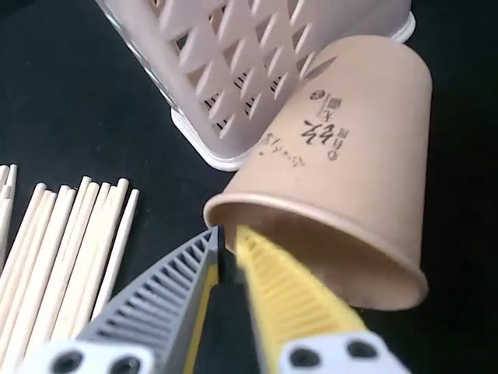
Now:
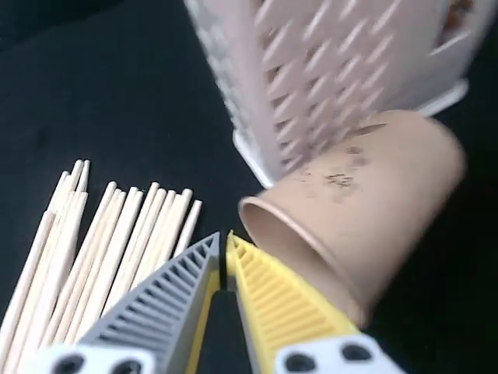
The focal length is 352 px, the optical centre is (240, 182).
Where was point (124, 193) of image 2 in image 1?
[55, 194]
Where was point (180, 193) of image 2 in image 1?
[116, 184]
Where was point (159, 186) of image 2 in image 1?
[90, 180]
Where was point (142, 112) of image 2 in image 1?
[71, 104]
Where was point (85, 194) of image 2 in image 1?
[10, 200]
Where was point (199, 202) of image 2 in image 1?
[136, 191]
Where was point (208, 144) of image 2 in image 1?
[143, 127]
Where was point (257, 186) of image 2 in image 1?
[200, 163]
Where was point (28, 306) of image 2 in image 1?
out of view
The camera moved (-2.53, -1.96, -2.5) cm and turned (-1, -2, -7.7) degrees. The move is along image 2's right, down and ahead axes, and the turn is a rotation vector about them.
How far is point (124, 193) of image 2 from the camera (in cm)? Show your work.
In image 1: (55, 194)
Lens distortion: small
Corrected for the turn = (55, 194) rotated by (1, 2, 7.7) degrees = (71, 164)
Parallax in x = 71 − 124 = -53 px
Pixels from centre = 71 − 240 = -169 px
Depth = (focal length × move right − pixels from centre × move ahead) ÷ parallax = (352 × (-2.53) − (-169) × (-2.5)) ÷ (-53) = (-890.56 − 422.5) ÷ (-53) = -1313.06 ÷ (-53) = 24.8 cm
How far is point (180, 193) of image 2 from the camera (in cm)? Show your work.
In image 1: (116, 184)
Lens distortion: small
Corrected for the turn = (116, 184) rotated by (1, 2, 7.7) degrees = (131, 162)
Parallax in x = 131 − 180 = -49 px
Pixels from centre = 131 − 240 = -109 px
Depth = (focal length × move right − pixels from centre × move ahead) ÷ parallax = (352 × (-2.53) − (-109) × (-2.5)) ÷ (-49) = (-890.56 − 272.5) ÷ (-49) = -1163.06 ÷ (-49) = 23.7 cm
